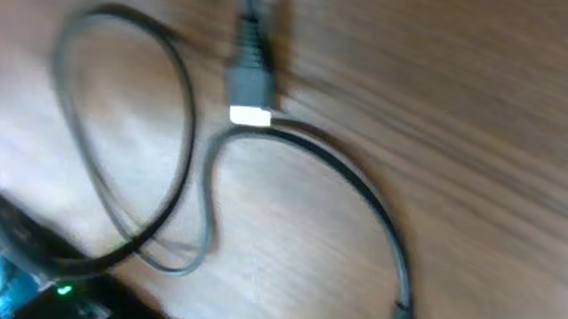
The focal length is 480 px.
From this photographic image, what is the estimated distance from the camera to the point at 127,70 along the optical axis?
308 mm

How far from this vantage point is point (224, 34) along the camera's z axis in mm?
235

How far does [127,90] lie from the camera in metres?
0.320

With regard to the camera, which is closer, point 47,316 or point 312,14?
point 312,14

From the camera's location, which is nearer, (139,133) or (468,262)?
(468,262)

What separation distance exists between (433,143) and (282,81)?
0.077 m

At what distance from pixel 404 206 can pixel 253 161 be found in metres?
0.094

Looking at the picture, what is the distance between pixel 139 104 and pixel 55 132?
15.4 cm

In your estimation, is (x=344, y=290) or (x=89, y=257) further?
(x=89, y=257)

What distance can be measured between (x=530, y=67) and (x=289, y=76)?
0.105 m

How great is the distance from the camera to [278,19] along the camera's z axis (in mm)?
209

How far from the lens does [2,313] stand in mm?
529

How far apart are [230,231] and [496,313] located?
0.179 m

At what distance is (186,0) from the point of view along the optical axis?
0.794 feet

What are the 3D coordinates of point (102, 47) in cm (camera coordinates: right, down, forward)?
(-11.0, -6.8, 31.3)

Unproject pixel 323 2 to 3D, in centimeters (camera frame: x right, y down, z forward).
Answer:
(1.6, -6.1, 18.9)

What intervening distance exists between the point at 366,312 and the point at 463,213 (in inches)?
4.13

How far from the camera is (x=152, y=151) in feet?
1.106

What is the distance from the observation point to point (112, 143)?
0.372 metres

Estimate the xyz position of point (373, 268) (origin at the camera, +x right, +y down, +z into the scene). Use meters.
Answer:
(0.047, 0.057, 0.245)

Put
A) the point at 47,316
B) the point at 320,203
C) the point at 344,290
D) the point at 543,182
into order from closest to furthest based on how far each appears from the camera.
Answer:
the point at 543,182 → the point at 320,203 → the point at 344,290 → the point at 47,316

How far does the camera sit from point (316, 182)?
0.797 feet

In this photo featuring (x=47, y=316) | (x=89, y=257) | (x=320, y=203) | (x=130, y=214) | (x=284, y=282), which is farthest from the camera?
(x=89, y=257)
